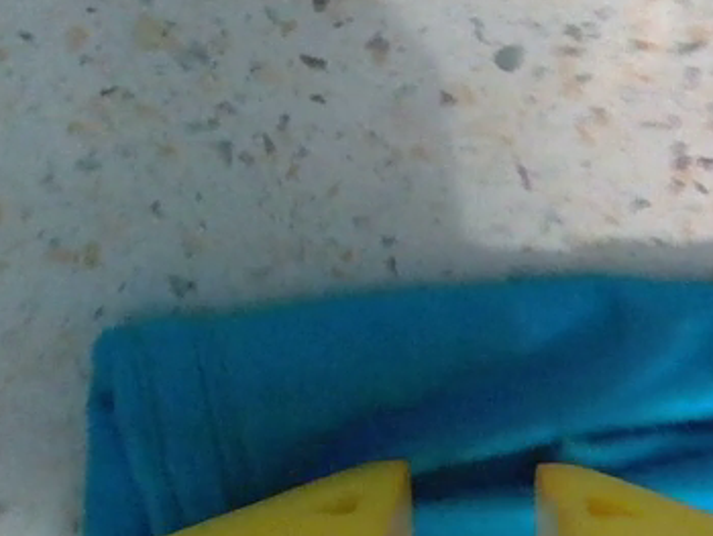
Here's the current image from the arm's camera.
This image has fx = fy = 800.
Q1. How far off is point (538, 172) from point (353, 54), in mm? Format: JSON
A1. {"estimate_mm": 27}

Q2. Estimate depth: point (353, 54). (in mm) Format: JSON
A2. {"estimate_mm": 88}

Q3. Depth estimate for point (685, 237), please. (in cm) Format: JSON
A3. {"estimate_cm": 10.1}

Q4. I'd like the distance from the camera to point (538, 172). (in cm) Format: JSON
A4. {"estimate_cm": 9.5}

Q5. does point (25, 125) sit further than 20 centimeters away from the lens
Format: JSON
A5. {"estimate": false}

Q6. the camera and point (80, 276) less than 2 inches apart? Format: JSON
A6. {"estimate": false}

